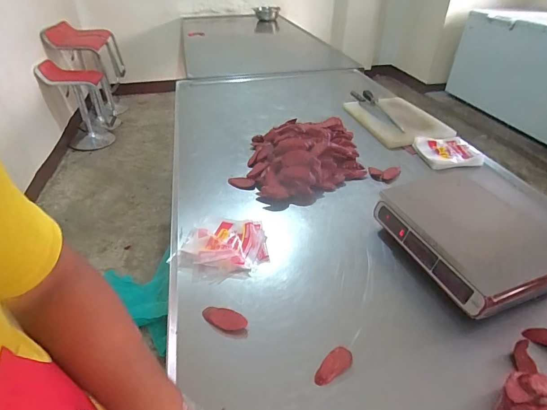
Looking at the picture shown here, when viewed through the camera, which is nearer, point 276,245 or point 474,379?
point 474,379

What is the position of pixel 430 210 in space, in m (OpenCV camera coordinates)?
(0.393, 0.014, 0.837)

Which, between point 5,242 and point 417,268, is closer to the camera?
point 5,242

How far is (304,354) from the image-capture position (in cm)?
62.3

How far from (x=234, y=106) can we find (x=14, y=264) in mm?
1419

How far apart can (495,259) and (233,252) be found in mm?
559

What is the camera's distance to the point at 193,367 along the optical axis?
606 mm

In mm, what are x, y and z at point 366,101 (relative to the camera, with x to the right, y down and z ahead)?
(419, -468, 1509)

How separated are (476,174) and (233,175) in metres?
0.81

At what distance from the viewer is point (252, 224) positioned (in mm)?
873

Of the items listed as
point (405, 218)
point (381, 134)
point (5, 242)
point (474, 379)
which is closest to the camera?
point (5, 242)

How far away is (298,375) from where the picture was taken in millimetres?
592

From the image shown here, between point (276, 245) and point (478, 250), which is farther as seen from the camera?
point (276, 245)

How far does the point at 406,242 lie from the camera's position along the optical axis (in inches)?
31.48

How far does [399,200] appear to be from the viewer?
88.2cm

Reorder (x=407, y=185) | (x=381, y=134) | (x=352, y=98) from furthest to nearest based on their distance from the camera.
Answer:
(x=352, y=98)
(x=381, y=134)
(x=407, y=185)

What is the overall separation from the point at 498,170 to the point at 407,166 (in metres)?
0.28

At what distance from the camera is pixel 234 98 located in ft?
5.62

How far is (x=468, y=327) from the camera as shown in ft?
2.15

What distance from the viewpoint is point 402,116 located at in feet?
4.79

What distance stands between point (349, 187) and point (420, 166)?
0.32 metres

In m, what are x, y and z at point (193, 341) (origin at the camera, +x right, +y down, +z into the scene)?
(-0.156, 0.265, 0.650)

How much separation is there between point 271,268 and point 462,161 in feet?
2.63
